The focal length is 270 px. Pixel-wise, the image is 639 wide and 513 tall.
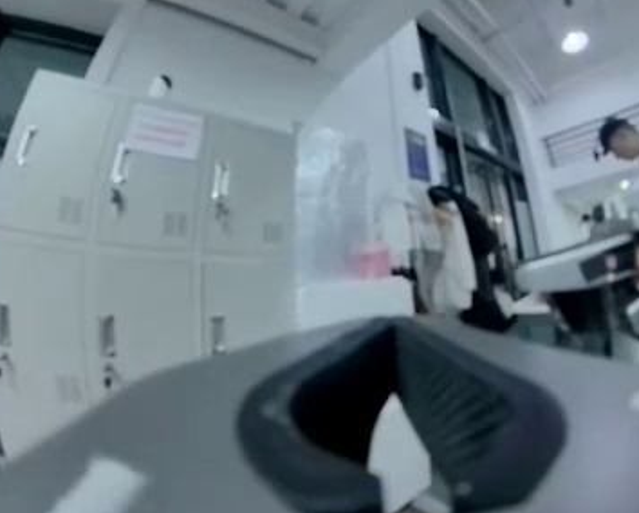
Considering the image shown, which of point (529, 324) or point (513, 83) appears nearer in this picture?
point (529, 324)

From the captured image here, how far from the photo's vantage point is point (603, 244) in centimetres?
14.4

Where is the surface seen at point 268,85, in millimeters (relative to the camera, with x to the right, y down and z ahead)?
(-351, -977, 1418)

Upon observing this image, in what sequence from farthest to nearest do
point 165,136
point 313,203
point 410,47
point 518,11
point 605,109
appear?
point 605,109 → point 518,11 → point 410,47 → point 313,203 → point 165,136

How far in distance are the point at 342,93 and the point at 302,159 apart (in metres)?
0.97

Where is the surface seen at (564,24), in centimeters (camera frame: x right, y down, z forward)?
(458.8, -433.7, 254.5)

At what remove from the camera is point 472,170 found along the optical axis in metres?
3.10

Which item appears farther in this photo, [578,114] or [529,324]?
[578,114]

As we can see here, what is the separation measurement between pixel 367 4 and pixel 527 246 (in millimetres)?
4614

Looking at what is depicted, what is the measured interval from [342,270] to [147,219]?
0.73 metres

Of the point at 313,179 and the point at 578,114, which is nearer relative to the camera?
the point at 313,179

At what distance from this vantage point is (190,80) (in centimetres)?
120.8

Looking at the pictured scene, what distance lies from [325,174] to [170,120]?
63.8 centimetres

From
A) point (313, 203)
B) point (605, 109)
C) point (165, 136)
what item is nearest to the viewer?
point (165, 136)

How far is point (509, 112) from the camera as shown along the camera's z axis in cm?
422.8

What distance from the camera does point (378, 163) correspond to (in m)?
1.80

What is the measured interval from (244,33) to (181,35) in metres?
0.39

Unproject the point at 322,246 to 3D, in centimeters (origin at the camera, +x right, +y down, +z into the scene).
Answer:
(1.0, -3.9, 112.3)

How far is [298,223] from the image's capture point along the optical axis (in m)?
1.07

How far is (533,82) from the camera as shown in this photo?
3967 mm

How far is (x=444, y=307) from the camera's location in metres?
1.74

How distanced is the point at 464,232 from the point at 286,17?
6.038 ft

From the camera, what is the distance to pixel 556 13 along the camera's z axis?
7.819ft
